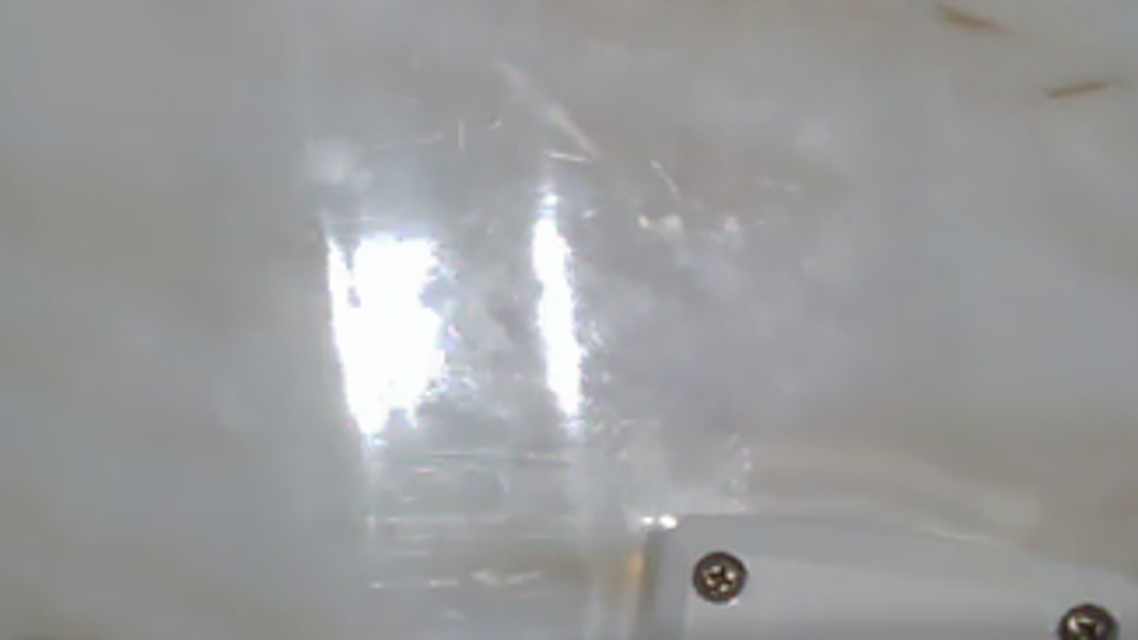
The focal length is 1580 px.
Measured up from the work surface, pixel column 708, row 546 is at 71mm.
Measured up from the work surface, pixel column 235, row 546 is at 0mm.
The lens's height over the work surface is 319mm.
